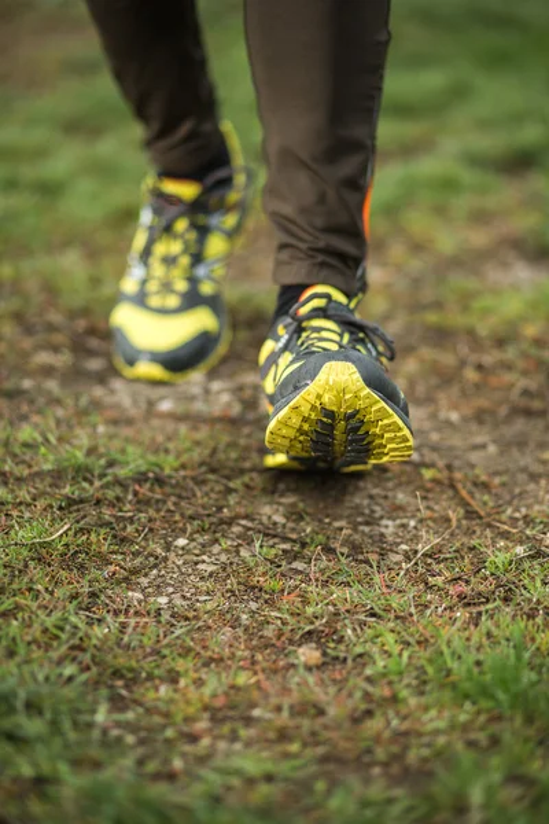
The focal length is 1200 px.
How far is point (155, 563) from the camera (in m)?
0.822
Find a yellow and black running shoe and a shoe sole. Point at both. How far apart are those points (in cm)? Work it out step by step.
Yellow and black running shoe: pixel (179, 275), depth ≈ 108.9 cm
Shoe sole: pixel (338, 425), depth ≈ 80.9 cm
Offset in the image plane ≈ 18.5 cm
Depth offset = 108.9 − 80.9 = 28.0 cm
Straight-line distance = √(offset in the image plane² + depth offset²) = √(18.5² + 28.0²) = 33.6 cm
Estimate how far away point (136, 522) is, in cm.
85.5
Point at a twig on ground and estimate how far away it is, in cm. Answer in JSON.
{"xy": [431, 544], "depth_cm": 83.8}
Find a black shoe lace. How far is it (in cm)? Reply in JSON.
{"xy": [345, 327], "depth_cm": 87.2}
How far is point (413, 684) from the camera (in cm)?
72.6
